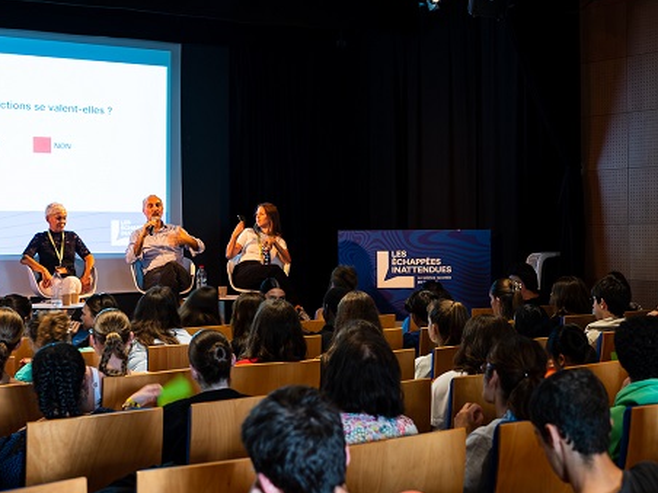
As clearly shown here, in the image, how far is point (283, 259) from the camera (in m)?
10.4

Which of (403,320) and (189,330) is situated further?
(403,320)

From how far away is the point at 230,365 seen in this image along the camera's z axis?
147 inches

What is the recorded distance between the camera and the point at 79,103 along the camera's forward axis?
34.0ft

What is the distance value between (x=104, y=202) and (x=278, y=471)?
28.7 feet

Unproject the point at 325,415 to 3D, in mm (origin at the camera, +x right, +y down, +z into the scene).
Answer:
(-7, 355, 2101)

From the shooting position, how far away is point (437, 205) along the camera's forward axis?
472 inches

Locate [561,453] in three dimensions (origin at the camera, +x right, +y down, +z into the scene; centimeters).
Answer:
(57, 50, 241)

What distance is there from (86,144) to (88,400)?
23.2ft

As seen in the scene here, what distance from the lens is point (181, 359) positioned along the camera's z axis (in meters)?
5.31

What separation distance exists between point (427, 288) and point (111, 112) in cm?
522

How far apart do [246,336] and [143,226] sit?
5.38m

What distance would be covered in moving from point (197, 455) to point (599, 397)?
151 centimetres

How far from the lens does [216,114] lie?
11561mm

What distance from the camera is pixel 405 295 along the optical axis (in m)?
9.41

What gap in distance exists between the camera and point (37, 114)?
10122 mm

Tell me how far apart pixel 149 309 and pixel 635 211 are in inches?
235

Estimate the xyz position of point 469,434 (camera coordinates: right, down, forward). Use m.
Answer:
(0.50, 0.66, 3.50)

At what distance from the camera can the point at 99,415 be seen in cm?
326
